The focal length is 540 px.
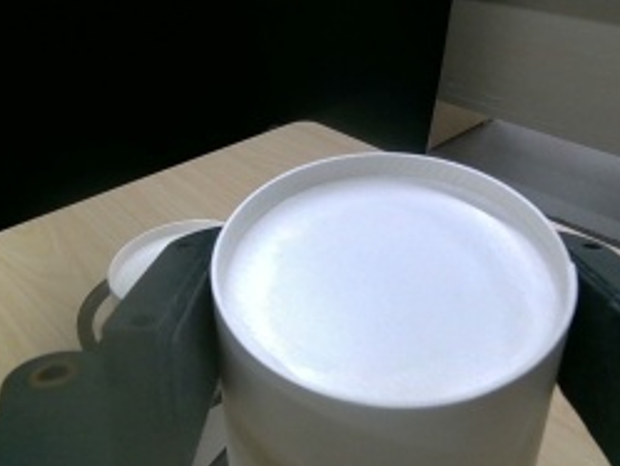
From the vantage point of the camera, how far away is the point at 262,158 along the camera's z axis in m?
0.609

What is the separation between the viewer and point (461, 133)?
6.913ft

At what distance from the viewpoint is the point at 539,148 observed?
1.944 m

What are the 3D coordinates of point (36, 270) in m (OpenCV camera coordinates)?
(-0.225, 0.031, 0.454)

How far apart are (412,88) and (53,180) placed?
0.862 meters

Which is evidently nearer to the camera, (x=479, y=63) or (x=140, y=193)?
(x=140, y=193)

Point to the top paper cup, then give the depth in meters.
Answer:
(389, 310), 0.083 meters

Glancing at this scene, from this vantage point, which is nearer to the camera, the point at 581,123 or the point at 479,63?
the point at 581,123

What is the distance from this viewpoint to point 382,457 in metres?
0.070

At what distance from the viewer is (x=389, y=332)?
7.9 cm

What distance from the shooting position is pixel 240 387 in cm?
8.0

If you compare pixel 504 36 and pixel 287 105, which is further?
pixel 504 36

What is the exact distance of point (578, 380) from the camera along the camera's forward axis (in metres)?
0.084

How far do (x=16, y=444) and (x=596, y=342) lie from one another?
0.251ft

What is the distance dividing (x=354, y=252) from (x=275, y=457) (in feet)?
0.113

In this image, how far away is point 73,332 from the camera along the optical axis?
389 mm

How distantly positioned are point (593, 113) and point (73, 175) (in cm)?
131.3

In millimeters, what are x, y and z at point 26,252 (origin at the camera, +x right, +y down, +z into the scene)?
(-245, 17, 476)
